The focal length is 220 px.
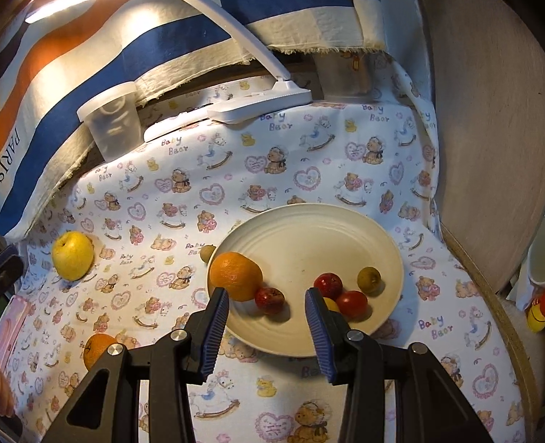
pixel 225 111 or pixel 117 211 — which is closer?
pixel 225 111

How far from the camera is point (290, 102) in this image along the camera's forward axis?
252mm

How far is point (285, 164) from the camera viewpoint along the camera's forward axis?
0.28m

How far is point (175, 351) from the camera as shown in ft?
0.21

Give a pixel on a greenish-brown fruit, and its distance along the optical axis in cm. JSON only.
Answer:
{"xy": [368, 279], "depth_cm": 18.3}

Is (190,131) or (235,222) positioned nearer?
(190,131)

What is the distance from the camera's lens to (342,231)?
255mm

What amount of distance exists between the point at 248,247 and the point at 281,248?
0.129 feet

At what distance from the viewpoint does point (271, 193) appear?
30.5cm

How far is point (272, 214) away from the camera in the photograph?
28.6 centimetres

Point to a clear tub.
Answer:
[110, 118]

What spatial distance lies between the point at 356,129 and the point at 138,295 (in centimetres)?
35.2

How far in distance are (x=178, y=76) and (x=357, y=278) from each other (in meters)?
0.35

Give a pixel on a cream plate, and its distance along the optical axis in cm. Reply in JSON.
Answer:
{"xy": [303, 209], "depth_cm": 28.6}

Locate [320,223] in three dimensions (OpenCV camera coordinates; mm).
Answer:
(59, 3, 271)

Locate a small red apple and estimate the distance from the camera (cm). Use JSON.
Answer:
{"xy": [270, 300], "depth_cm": 18.0}

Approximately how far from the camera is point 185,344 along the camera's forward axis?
68 mm

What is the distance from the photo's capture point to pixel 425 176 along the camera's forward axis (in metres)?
0.27

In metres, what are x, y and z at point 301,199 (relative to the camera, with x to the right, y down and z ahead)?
(0.040, -0.030, 0.306)

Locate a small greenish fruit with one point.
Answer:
(206, 252)

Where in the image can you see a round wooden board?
(491, 136)

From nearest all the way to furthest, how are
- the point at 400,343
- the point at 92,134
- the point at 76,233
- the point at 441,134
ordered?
the point at 400,343
the point at 441,134
the point at 92,134
the point at 76,233

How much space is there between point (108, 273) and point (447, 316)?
0.46 m
